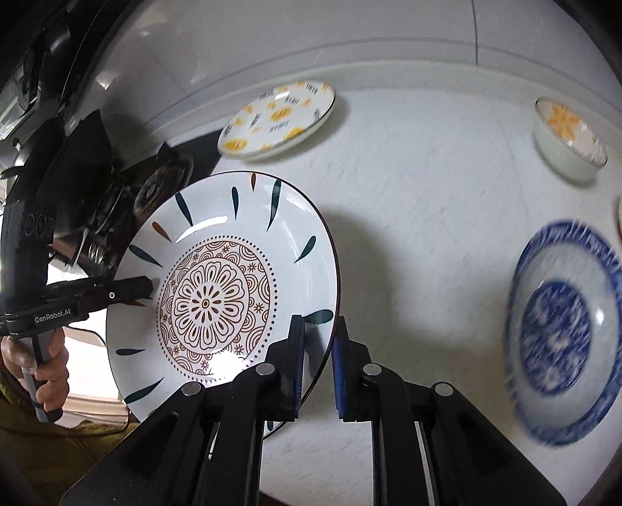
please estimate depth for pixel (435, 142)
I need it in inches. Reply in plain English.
From the viewpoint of this photo, pixel (435, 142) is 8.1 in away.
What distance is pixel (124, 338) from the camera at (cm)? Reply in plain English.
From the viewpoint of this photo, pixel (124, 338) is 15.5 cm away.
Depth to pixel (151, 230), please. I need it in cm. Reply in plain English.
The estimated depth of pixel (151, 230) from the camera is 19.0 cm.
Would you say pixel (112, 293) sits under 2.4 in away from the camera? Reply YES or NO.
NO
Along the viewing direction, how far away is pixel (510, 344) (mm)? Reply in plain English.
The depth of pixel (510, 344) is 119 mm.
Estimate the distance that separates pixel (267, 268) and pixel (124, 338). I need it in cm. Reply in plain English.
In the real scene, pixel (267, 268) and pixel (124, 338) are separated by 14.9 cm, point to point.
